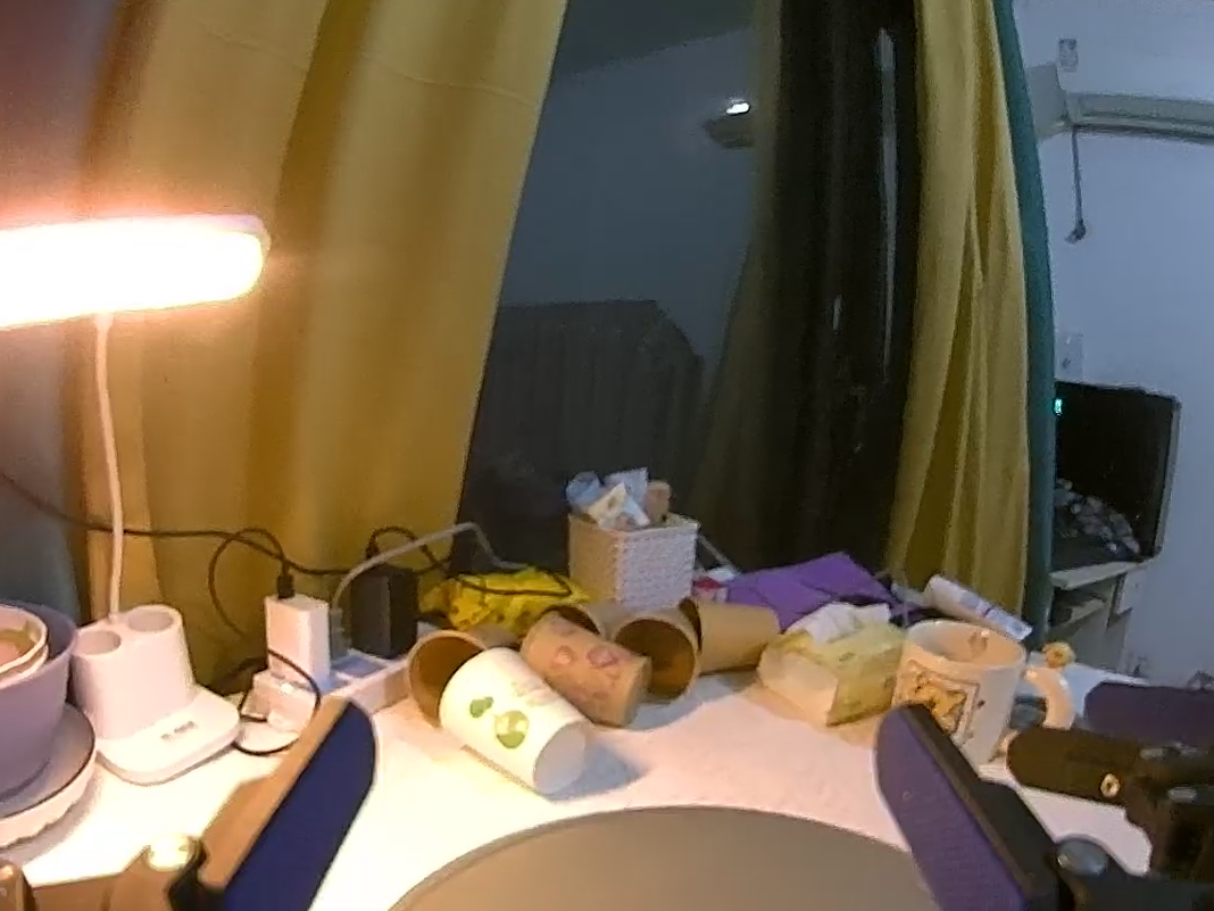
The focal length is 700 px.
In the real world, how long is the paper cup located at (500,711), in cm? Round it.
approximately 10 cm
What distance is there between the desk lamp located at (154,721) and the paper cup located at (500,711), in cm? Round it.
approximately 24 cm
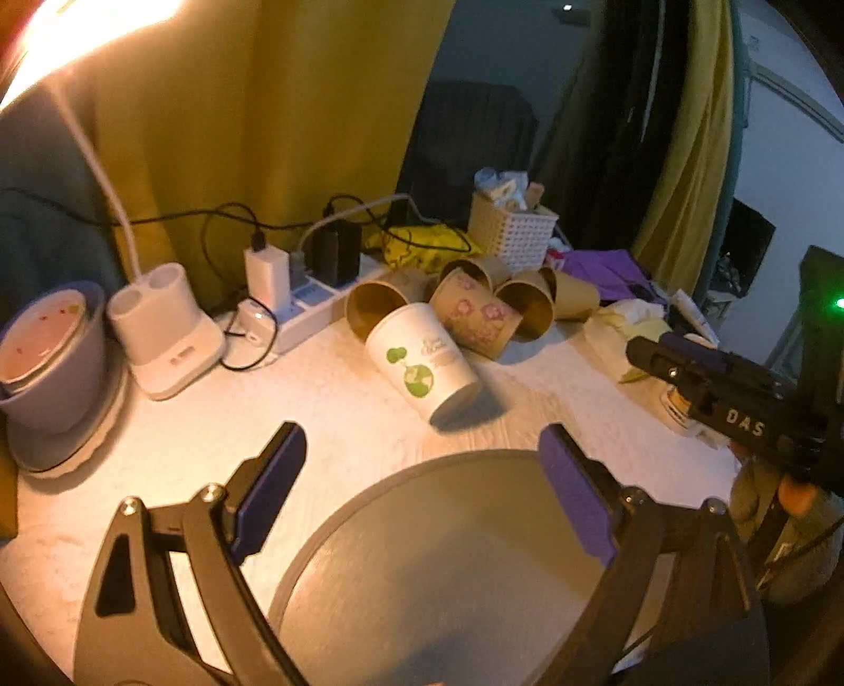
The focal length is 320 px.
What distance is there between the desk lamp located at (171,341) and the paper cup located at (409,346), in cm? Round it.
approximately 23 cm
